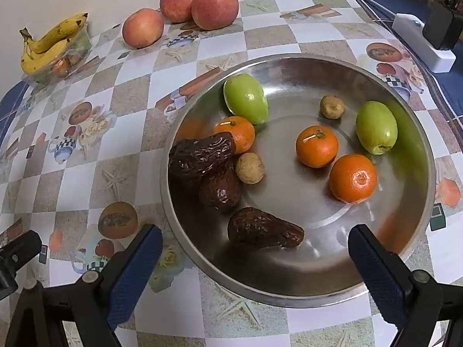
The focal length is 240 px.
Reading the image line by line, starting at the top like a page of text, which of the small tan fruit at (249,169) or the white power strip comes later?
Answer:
the small tan fruit
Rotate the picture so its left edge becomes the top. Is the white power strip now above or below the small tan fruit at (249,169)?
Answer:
below
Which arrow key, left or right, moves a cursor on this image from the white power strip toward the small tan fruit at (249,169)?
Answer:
left
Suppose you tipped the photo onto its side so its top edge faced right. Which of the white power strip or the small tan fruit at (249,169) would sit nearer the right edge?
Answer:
the white power strip
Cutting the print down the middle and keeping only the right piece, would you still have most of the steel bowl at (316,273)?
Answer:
yes
